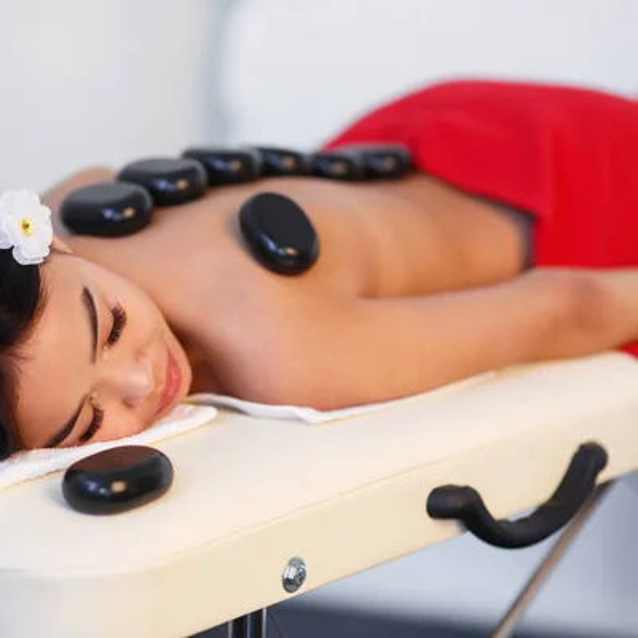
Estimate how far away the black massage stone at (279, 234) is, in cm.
175.6
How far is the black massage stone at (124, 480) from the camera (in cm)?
148.4
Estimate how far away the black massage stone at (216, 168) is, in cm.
192.4
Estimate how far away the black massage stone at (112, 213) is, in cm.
181.1
